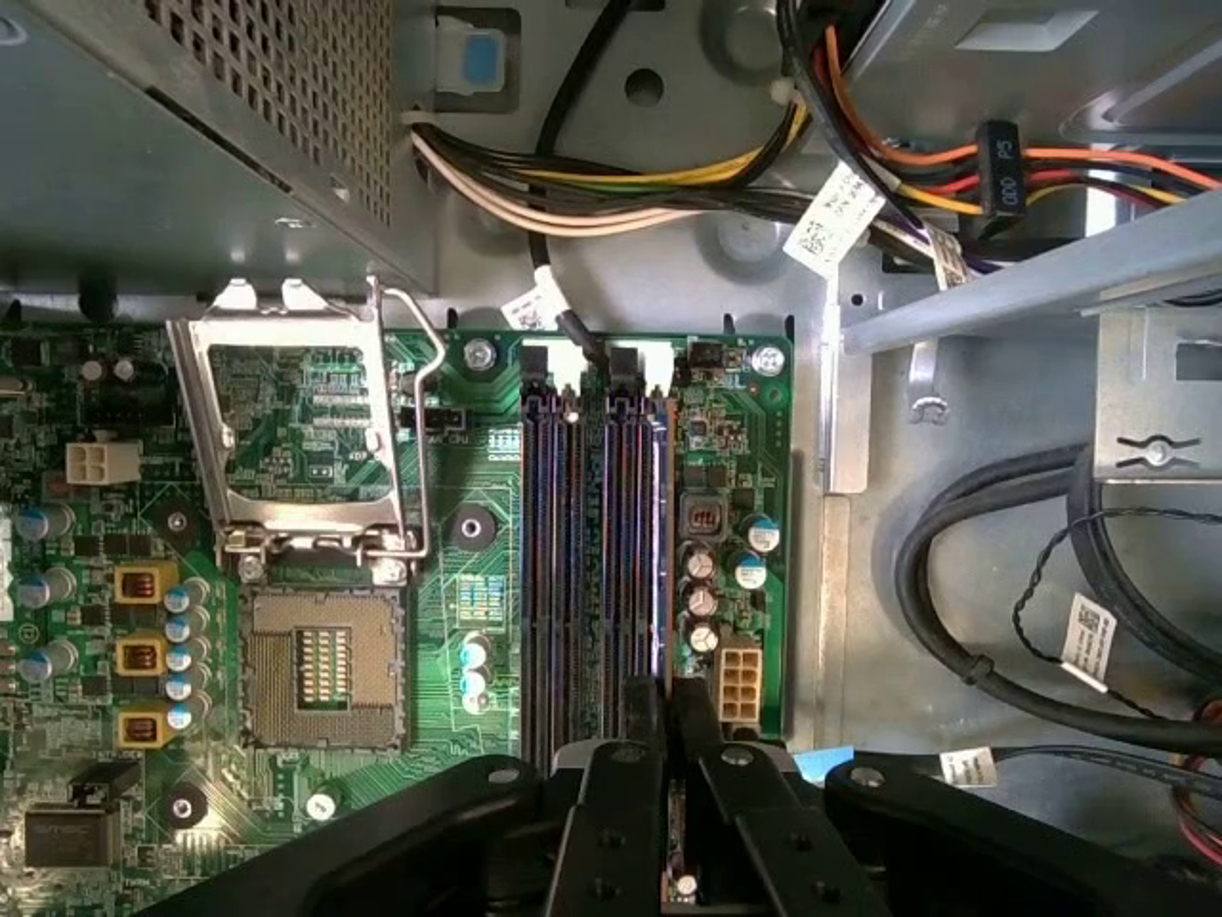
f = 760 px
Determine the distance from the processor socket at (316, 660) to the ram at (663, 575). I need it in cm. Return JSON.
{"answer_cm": 9.2}
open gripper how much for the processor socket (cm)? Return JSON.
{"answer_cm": 4.0}
